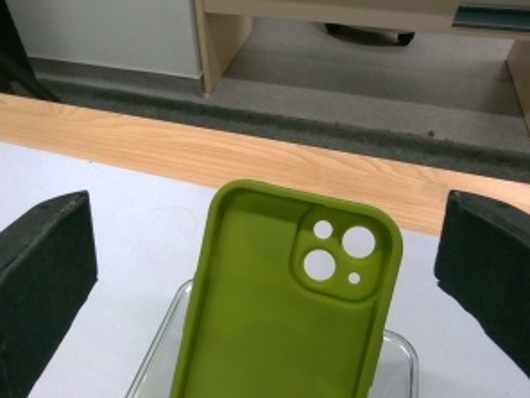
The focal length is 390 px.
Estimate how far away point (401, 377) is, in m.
0.144
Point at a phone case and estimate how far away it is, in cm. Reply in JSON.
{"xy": [299, 260], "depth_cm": 16.0}
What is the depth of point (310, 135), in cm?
136.9
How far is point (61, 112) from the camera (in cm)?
44.5
